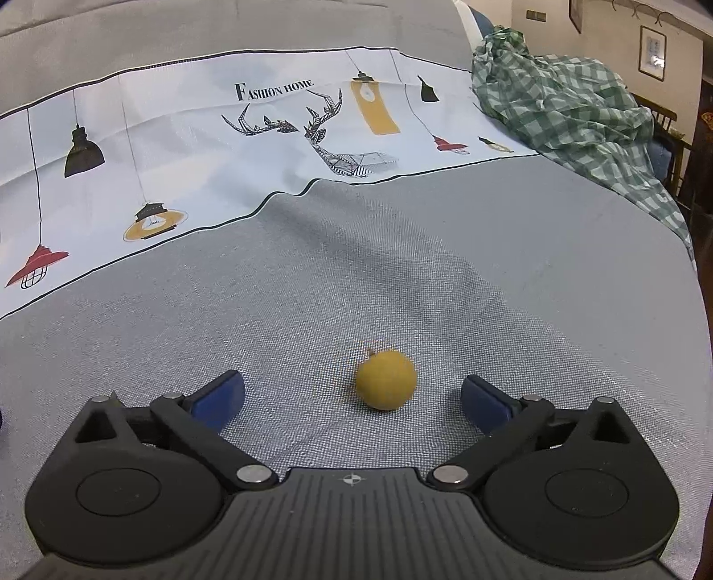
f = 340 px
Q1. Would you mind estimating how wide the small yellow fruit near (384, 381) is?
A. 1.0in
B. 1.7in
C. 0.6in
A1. A

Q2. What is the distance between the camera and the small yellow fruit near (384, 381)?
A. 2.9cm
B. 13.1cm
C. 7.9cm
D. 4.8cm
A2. B

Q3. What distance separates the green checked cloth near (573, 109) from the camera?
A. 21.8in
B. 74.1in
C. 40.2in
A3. A

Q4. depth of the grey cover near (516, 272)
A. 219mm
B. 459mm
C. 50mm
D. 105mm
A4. A

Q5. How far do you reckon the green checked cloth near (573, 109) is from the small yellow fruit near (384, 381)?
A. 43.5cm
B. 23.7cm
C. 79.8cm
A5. C

